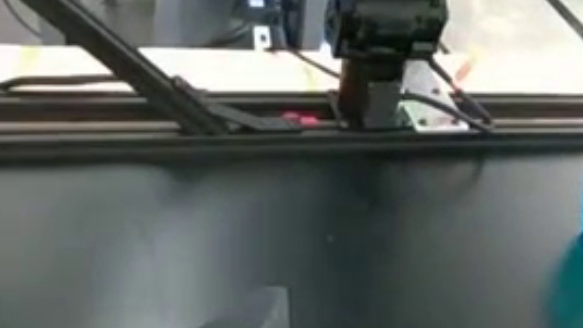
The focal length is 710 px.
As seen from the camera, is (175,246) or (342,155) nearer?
(175,246)

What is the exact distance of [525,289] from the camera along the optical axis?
0.486 metres

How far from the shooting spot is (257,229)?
1.723 feet

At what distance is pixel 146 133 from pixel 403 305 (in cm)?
25.5

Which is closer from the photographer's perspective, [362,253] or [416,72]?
[362,253]

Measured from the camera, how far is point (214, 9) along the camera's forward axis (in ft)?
7.839

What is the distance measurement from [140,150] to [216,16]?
6.057 ft

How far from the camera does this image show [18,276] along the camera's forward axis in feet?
1.559

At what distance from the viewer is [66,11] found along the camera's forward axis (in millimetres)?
523

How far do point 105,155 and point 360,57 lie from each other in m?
0.216

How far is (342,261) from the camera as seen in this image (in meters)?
0.501

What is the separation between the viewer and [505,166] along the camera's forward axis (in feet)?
2.015

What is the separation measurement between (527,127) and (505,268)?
192 mm

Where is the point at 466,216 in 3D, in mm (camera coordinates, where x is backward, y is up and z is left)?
(-551, -42, -141)

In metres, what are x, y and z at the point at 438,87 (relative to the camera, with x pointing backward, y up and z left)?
(-0.652, 0.071, -0.138)

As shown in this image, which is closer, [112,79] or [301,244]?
[301,244]

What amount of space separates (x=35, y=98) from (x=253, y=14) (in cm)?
176.5

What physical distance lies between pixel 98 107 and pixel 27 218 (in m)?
0.126

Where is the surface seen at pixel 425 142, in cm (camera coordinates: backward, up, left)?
(-62.1, 1.9, -12.0)

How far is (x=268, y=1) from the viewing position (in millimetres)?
2306

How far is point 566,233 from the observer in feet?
1.779
